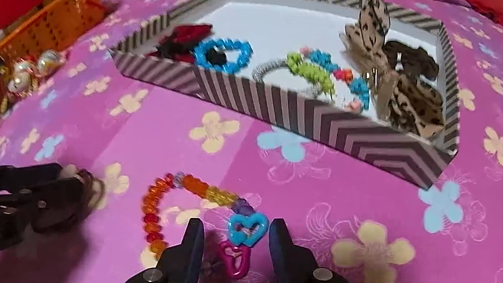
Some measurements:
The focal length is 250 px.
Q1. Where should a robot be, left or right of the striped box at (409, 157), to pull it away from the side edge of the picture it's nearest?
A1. left

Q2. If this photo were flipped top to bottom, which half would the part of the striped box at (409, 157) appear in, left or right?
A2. right

